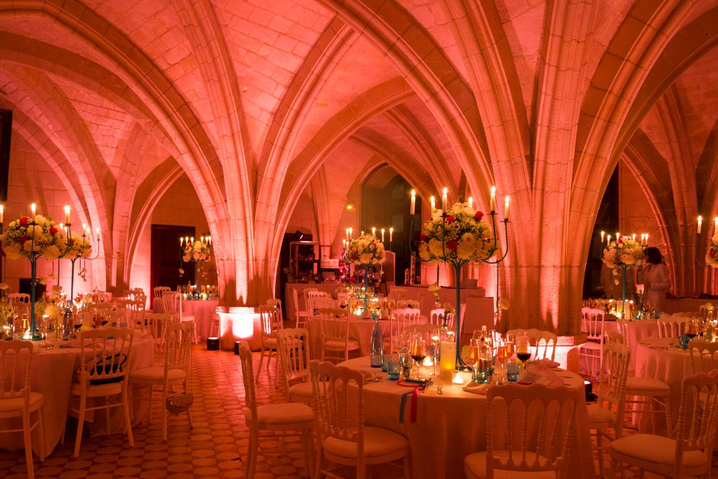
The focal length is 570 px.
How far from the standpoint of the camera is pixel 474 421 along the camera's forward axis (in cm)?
333

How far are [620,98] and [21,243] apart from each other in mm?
6573

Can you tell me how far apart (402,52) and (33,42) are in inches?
270

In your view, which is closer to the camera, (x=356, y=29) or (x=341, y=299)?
(x=356, y=29)

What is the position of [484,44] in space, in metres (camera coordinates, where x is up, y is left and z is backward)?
(2.17, -1.40, -6.37)

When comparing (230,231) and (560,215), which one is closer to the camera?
(560,215)

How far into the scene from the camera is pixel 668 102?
1109cm

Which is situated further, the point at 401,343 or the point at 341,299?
the point at 341,299

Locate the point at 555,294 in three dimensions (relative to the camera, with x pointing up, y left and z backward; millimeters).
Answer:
(-619, -2202, -6410)

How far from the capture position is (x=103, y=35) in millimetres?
8836

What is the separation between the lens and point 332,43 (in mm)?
8727

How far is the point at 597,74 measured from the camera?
6215mm

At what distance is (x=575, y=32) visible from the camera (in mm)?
5914

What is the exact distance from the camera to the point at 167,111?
975cm

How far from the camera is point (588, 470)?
342cm

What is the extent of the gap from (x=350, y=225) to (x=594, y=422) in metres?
15.1

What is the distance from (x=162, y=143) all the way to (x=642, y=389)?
8.82 meters

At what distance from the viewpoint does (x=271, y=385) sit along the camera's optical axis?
7441mm

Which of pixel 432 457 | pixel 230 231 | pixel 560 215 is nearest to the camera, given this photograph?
pixel 432 457

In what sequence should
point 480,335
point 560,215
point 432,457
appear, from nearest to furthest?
point 432,457
point 480,335
point 560,215

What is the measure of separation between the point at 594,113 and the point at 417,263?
1159 centimetres

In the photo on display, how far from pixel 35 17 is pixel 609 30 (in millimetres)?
7836

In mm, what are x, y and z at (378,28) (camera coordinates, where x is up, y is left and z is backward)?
(2565, -238, -6941)
